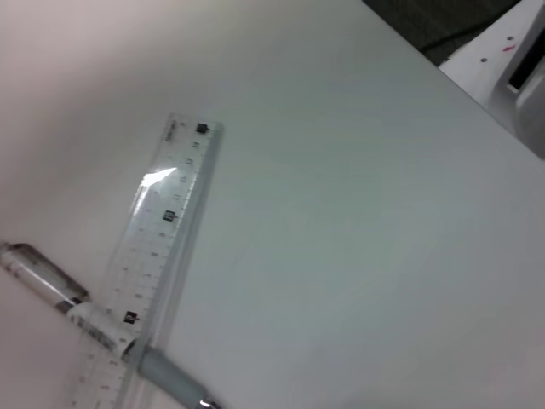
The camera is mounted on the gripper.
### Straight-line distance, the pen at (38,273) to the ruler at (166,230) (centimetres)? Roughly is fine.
approximately 6 cm

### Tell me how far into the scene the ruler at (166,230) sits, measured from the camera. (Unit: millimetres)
approximately 254 mm

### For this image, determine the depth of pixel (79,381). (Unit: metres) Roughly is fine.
approximately 0.24 m

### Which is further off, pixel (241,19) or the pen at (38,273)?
pixel (241,19)

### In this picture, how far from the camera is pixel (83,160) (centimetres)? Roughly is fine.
approximately 27 cm

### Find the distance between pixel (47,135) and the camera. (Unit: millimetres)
approximately 277 mm

